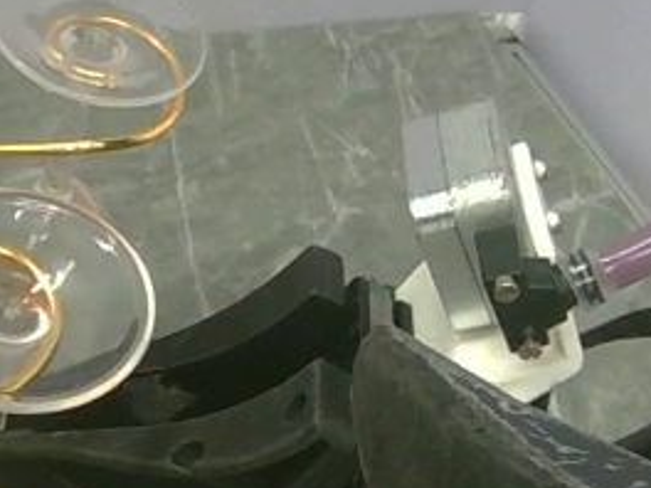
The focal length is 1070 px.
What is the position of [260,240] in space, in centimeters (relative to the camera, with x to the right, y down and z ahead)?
(-4.9, -0.3, 75.9)

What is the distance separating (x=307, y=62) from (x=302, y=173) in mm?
127

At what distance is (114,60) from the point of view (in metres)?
0.319

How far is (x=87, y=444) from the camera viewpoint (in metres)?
0.273

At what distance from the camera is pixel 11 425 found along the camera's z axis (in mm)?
300

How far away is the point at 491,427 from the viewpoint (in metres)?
0.108

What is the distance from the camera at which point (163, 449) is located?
0.872 feet

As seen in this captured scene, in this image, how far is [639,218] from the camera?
3.012ft

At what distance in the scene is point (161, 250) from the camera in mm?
723

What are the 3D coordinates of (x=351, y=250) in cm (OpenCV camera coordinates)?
(1.4, 0.4, 78.6)

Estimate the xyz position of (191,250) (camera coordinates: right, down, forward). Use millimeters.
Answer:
(-94, 4, 733)

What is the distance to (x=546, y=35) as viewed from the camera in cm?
104.1

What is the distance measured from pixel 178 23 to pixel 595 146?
2.211 feet

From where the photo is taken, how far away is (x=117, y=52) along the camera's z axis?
0.321 m
